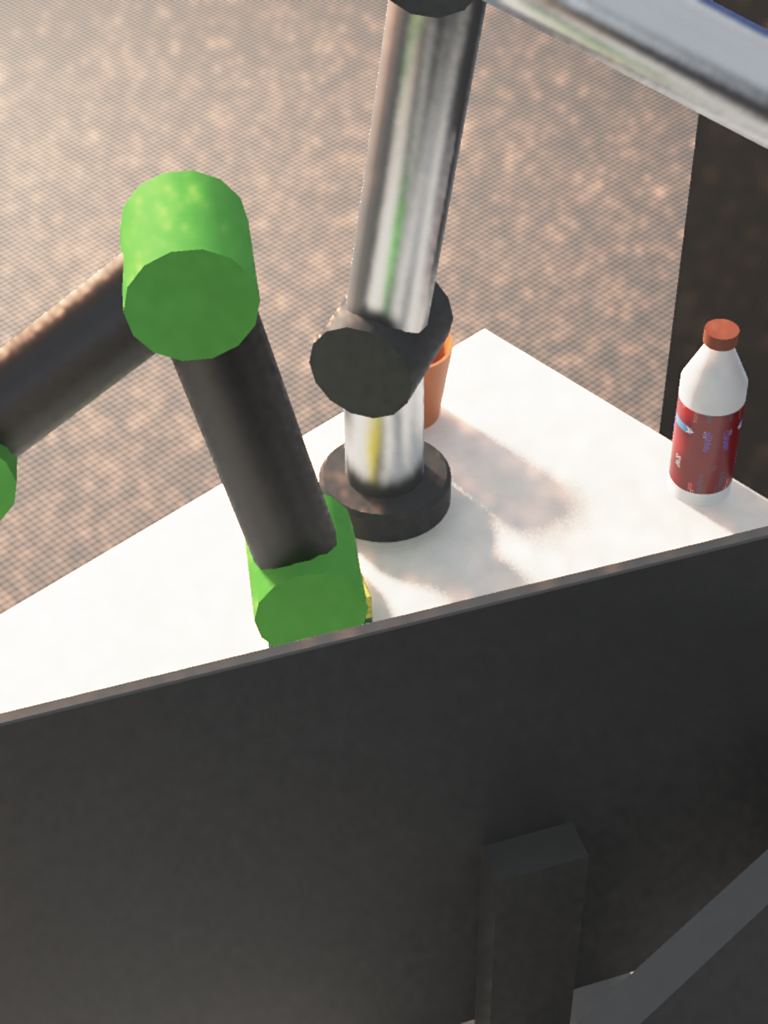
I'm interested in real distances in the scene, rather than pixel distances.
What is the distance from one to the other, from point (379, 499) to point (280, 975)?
626mm

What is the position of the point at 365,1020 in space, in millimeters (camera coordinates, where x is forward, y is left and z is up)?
(1046, 11, -313)

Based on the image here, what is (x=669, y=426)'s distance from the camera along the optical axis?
7.157 ft

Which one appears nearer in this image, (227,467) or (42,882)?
(42,882)

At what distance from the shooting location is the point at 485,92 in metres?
3.40

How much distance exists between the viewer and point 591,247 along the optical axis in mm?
2986

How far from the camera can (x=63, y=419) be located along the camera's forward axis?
3.693 ft

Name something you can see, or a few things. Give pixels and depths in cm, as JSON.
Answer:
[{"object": "bottle", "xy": [708, 419], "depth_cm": 150.9}]

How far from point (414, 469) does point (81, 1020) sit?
69.6 centimetres

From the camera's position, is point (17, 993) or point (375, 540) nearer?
point (17, 993)

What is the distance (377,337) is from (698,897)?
544mm

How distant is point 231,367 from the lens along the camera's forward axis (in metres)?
1.11

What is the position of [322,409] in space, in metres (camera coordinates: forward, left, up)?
(2.665, 0.097, 0.161)

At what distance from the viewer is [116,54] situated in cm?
353.6

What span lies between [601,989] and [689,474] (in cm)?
53.4

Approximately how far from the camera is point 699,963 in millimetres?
797

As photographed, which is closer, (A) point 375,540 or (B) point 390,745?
(B) point 390,745

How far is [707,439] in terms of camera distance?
5.000 feet
